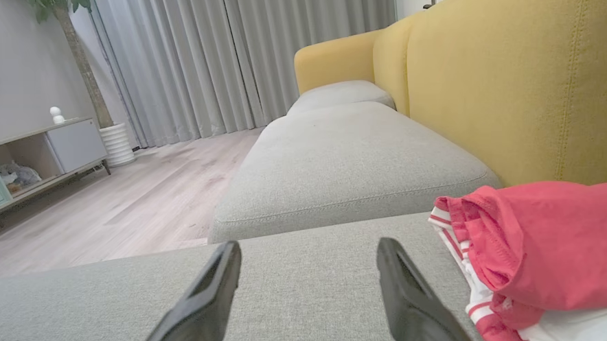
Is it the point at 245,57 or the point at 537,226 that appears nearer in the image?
the point at 537,226

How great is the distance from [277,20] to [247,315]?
141.65 inches

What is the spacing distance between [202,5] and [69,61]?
132.6 cm

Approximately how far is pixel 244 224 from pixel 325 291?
1.136ft

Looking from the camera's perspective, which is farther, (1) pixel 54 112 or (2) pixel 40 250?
(1) pixel 54 112

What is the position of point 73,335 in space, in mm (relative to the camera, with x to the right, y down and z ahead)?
(-209, 148, 284)

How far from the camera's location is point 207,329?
0.248 feet

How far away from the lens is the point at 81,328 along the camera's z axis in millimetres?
293

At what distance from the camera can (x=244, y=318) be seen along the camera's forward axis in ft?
0.855

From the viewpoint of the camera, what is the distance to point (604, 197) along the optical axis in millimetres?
227

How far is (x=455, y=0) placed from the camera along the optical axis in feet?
3.197

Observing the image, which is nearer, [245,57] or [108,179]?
[108,179]

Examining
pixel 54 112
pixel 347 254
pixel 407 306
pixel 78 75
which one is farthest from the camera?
pixel 78 75

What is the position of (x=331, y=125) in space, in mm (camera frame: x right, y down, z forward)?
(88, -135, 1080)

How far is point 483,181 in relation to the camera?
58.9 cm

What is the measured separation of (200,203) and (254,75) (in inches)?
87.30

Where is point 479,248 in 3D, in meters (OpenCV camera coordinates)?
(0.122, 0.054, 0.227)

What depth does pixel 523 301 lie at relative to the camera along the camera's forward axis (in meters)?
0.174

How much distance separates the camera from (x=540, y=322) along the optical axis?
18.1 centimetres

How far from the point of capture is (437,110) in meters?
1.077

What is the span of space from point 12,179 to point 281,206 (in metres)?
2.439

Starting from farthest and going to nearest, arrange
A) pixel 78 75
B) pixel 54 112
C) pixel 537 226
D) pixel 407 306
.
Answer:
pixel 78 75, pixel 54 112, pixel 537 226, pixel 407 306

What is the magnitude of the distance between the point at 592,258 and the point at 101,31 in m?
4.370
